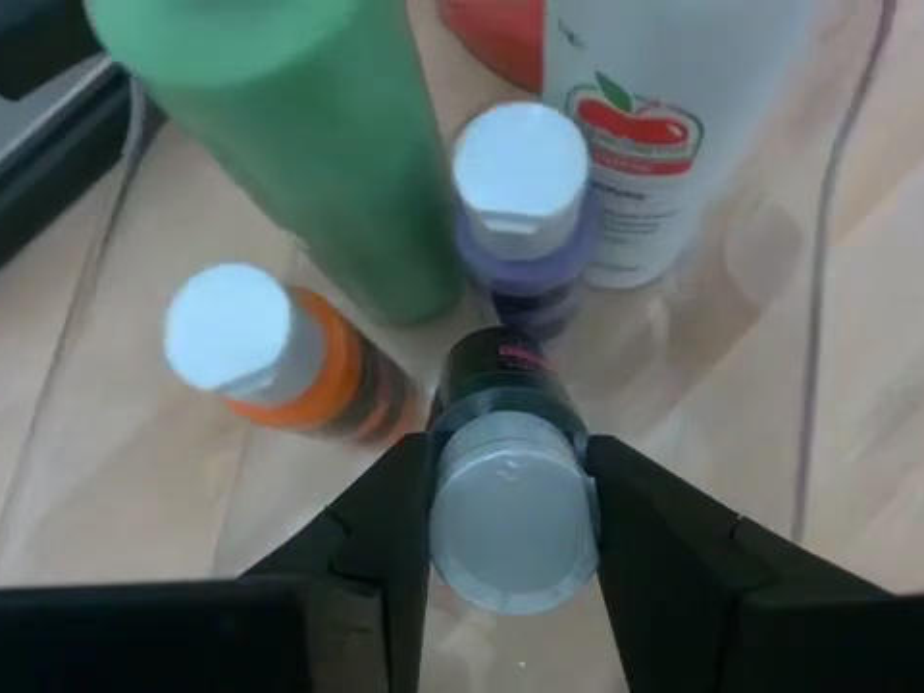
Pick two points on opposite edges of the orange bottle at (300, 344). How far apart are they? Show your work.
True size: about 3.3 cm
Edges: (266, 425), (320, 297)
Size in pixels = sqrt((320 - 266)^2 + (425 - 297)^2) = 139 px
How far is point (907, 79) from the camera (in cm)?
22.6
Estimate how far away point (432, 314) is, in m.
0.219
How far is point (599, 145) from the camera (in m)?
0.131
